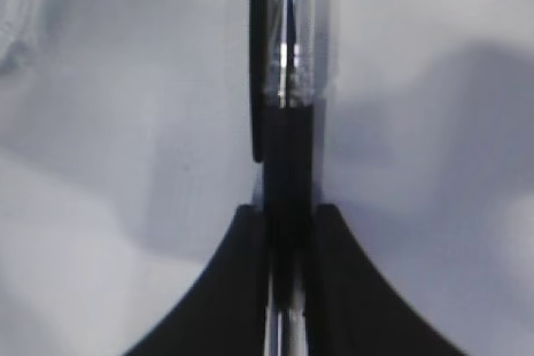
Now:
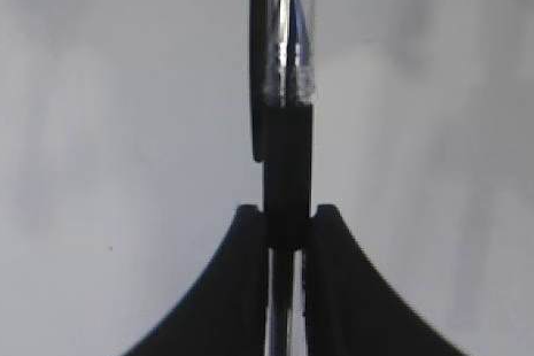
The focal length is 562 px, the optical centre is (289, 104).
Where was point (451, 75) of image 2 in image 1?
out of view
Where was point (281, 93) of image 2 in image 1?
moved
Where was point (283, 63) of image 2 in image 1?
moved
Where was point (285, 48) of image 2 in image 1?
moved
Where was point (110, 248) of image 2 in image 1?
out of view
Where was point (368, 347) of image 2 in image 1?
on the gripper
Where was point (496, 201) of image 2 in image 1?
out of view
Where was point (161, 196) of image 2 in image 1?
out of view
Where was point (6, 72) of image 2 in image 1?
out of view
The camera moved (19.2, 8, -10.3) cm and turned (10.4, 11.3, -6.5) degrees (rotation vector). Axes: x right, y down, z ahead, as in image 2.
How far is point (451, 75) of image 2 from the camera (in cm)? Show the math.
Same point in image 1: out of view, so can't triangulate
Estimated depth ≈ 22.7 cm
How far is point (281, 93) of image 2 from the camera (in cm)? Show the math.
Same point in image 1: it moved, so can't triangulate
Estimated depth ≈ 10.5 cm
